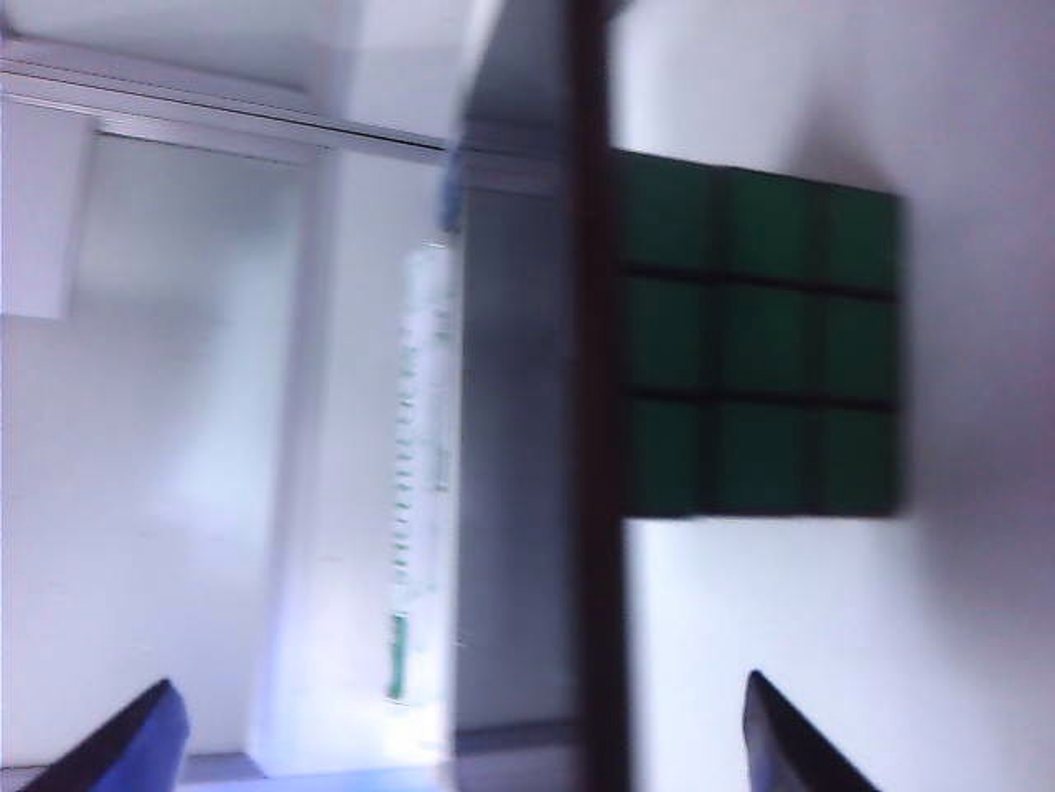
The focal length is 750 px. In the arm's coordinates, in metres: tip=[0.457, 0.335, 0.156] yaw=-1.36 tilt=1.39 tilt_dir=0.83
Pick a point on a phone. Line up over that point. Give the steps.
Phone: pixel (595, 398)
Where the gripper would land: (975, 698)
Offset right in the picture ≈ 0.014 m (as if seen from straight overhead; perspective puts the point's pixel left of the landing spot)
Offset up in the picture ≈ 0.036 m
Picture right, in the arm's axes = (cos(yaw), sin(yaw)) = (cos(-1.36), sin(-1.36)) = (0.209, -0.978)
Picture up, in the arm's axes = (-sin(yaw), cos(yaw)) = (0.978, 0.209)
Move = offset right · picture right + offset up · picture up = 0.014 · (0.209, -0.978) + 0.036 · (0.978, 0.209) = (0.038, -0.006) m
New position = tip + move = (0.457, 0.335) + (0.038, -0.006) = (0.495, 0.329) m
Length of the move = √(0.038² + (-0.006)²) = 0.038 m
Already lined up (within 0.02 m)? 0.038 ≥ 0.02, so no
